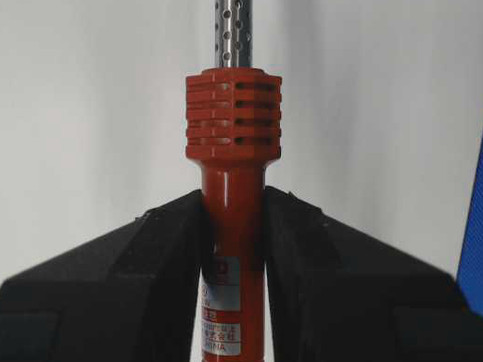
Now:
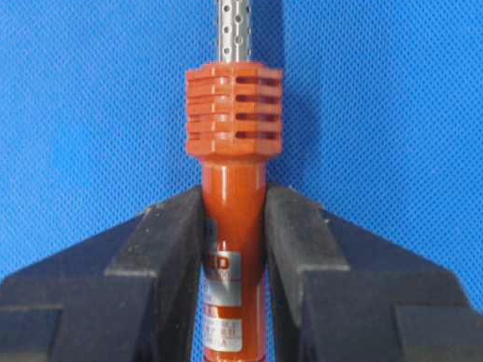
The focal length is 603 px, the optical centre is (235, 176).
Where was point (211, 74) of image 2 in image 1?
moved
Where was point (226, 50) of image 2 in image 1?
moved
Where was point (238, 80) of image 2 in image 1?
moved
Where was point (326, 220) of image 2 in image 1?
on the gripper
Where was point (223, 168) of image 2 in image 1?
moved
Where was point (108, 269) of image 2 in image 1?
on the gripper
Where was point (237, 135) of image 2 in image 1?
moved
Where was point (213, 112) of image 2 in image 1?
moved
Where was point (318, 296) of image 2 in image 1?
on the gripper
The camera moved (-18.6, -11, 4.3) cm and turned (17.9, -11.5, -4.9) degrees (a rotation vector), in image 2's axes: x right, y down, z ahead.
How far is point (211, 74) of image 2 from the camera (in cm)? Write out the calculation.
In image 1: it moved, so can't triangulate
Depth: about 14.7 cm
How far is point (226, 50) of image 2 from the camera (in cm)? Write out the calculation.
In image 1: it moved, so can't triangulate
Depth: about 15.4 cm
